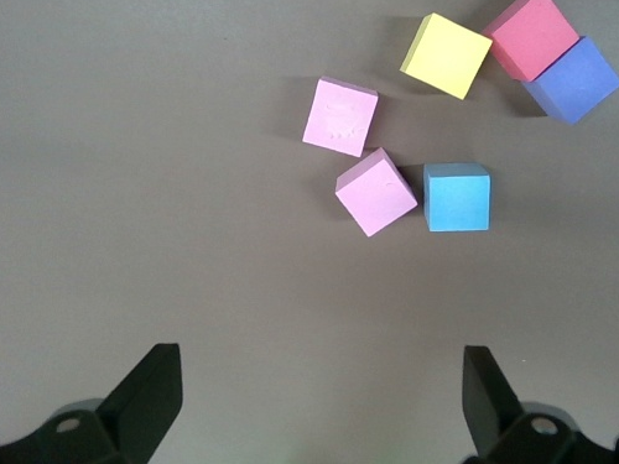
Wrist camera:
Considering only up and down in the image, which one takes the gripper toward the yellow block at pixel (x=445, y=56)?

Up

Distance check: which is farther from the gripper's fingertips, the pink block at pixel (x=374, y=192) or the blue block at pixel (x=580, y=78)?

The blue block

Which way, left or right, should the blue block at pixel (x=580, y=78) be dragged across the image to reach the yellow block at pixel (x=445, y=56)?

Left

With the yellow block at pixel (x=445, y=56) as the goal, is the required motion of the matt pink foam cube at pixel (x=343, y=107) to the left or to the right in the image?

Right

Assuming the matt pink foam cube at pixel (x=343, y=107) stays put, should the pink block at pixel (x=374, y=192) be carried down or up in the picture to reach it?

Up

